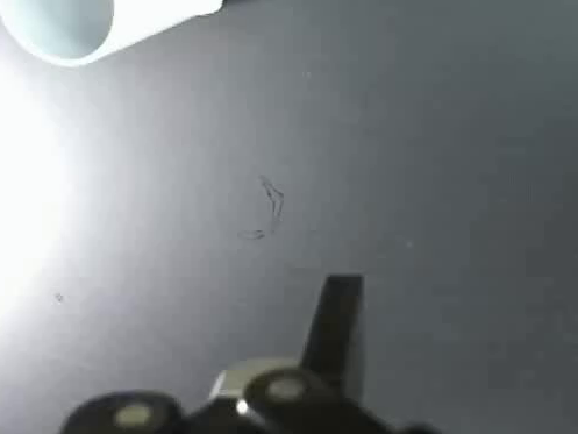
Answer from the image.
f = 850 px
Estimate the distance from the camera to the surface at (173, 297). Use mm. Close to 744 mm.
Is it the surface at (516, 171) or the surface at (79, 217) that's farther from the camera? The farther one is the surface at (79, 217).
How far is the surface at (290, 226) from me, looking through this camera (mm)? The surface at (290, 226) sits about 669 mm away.
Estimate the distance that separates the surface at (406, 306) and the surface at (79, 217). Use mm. About 289 mm apart.
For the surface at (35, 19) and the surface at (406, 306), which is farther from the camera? Probably the surface at (406, 306).
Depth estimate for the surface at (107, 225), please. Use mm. That's 745 mm.
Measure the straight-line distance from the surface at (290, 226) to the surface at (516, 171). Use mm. Approximately 186 mm.
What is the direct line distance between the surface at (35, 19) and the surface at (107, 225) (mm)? Somewhere around 238 mm.
